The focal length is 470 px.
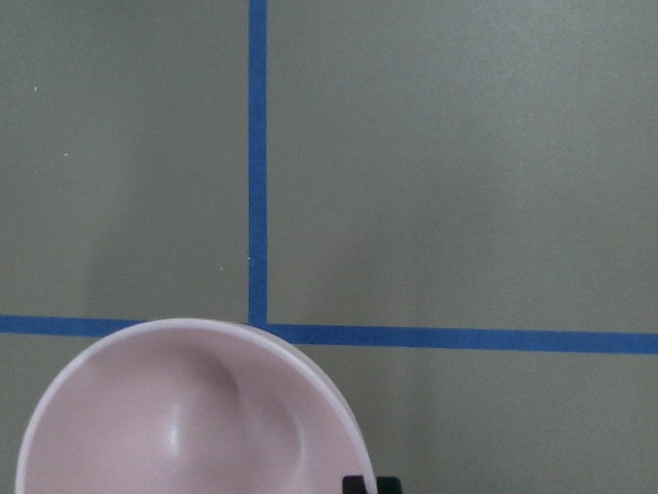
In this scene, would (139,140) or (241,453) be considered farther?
(139,140)

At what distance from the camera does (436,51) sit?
24.2 cm

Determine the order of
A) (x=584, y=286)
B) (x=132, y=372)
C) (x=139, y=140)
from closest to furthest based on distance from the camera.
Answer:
(x=132, y=372), (x=584, y=286), (x=139, y=140)

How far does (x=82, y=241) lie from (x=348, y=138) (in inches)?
6.07

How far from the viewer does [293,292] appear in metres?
0.244

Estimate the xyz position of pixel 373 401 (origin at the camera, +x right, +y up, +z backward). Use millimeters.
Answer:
(22, -78, -237)

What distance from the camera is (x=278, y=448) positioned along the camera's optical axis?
209 mm

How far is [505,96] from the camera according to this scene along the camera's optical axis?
0.237 metres

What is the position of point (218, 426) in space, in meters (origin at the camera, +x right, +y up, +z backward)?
(-0.049, -0.080, -0.208)

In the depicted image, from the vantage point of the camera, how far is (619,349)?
22.6 centimetres

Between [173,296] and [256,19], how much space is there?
15.5 centimetres

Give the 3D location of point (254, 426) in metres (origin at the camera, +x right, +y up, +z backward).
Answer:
(-0.033, -0.080, -0.210)

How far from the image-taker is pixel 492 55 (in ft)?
0.783

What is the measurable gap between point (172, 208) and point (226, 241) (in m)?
0.035

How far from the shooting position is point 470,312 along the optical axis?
0.234 meters

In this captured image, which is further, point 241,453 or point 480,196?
point 480,196

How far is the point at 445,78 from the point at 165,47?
151 mm

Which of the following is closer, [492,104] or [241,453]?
[241,453]

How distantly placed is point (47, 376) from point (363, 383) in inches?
6.74

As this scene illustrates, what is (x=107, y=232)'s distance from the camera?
0.257 m

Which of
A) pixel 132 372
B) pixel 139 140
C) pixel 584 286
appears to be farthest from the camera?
pixel 139 140

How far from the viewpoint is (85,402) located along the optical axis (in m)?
0.185

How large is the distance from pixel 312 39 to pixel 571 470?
0.250 m
